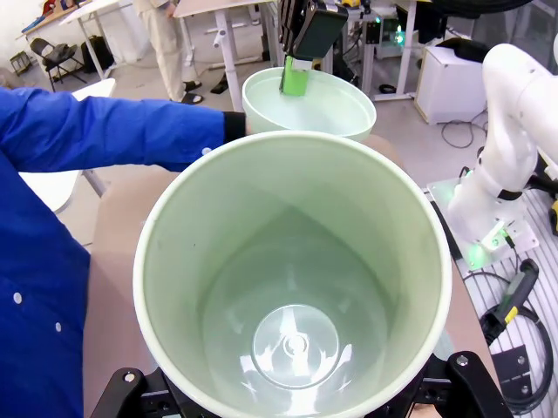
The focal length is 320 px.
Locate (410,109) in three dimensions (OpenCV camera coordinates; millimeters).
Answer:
(981, -774, 2110)

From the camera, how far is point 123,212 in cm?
55.1

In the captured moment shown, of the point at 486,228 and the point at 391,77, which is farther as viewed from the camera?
the point at 391,77

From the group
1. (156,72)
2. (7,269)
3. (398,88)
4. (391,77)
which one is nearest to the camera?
(7,269)

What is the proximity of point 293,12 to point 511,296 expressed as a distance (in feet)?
2.013

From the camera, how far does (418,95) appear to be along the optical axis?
199.9cm

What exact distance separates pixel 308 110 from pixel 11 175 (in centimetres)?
38.0

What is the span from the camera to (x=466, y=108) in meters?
1.845

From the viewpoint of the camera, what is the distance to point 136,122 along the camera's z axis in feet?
1.245

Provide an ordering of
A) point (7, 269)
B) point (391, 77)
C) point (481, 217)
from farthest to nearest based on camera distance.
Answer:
point (391, 77) → point (481, 217) → point (7, 269)

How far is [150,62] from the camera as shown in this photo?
10.043 feet

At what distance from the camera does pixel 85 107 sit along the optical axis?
35.3 centimetres

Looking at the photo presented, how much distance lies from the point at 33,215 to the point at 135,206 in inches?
8.75

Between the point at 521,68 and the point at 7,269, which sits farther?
the point at 521,68

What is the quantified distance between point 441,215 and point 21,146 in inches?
31.16

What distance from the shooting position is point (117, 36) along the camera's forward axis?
2.979m

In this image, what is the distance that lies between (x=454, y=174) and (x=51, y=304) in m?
1.985

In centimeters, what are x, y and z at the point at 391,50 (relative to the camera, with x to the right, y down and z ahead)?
(106.1, -151.3, 253.1)

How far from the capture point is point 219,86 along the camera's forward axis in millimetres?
2383

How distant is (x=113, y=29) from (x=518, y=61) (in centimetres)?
392.5

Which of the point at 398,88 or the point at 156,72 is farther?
the point at 156,72

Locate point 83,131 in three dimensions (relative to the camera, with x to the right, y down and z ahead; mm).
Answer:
(-259, -109, 356)

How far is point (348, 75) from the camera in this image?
1.982 meters
